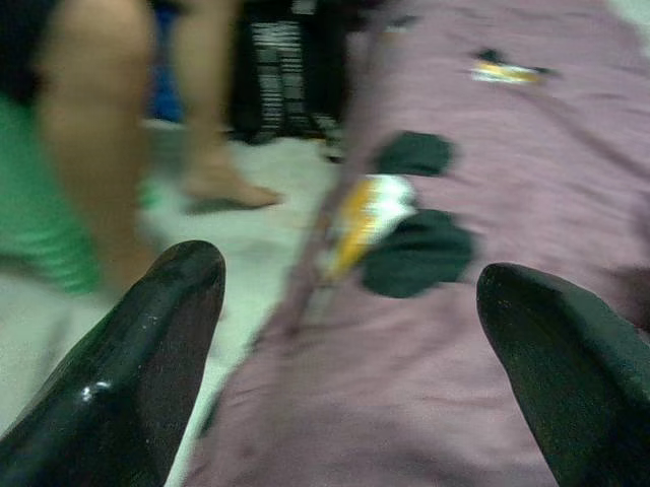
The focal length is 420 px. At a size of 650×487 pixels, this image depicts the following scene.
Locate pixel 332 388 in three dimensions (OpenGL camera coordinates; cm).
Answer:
(0.4, -9.5, -26.4)

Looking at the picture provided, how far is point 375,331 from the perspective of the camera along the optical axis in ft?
0.930

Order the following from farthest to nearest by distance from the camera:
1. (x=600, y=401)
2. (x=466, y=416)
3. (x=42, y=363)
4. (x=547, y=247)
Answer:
1. (x=42, y=363)
2. (x=547, y=247)
3. (x=466, y=416)
4. (x=600, y=401)

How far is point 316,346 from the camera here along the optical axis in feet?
1.034

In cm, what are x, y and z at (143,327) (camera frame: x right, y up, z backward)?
(-2.8, -1.3, -6.3)

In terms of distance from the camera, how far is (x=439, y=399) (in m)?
0.227

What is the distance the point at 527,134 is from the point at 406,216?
0.746ft

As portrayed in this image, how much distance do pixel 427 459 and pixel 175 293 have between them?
0.638 ft

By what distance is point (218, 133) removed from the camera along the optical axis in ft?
2.838

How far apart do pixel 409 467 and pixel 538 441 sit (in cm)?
16.2

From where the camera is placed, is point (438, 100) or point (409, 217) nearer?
point (409, 217)

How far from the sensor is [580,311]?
2.76 inches

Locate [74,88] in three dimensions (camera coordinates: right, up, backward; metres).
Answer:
(-0.286, 0.173, -0.468)

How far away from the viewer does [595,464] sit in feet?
0.207

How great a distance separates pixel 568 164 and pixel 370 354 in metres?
0.314

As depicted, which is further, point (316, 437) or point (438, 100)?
point (438, 100)

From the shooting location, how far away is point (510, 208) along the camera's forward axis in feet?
1.190

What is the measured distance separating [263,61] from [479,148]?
773 mm

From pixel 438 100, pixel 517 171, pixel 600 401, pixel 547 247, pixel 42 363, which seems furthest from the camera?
pixel 42 363

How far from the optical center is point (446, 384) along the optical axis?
0.765 feet

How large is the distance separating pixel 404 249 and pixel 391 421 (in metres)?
0.146

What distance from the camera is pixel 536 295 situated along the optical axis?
80 mm

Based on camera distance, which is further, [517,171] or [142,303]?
[517,171]
